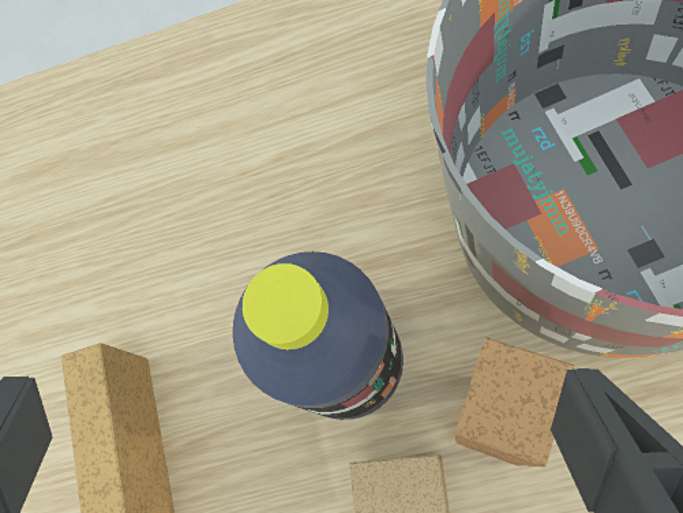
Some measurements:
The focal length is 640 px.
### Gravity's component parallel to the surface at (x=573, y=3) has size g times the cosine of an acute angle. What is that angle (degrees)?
4 degrees

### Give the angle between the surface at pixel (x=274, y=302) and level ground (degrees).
0 degrees

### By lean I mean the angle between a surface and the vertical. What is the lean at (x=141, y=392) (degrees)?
0 degrees

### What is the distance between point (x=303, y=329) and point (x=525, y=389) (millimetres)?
80 millimetres

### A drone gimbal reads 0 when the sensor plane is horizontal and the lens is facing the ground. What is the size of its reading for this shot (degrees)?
20 degrees

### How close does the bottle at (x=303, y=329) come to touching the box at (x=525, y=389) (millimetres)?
38 millimetres

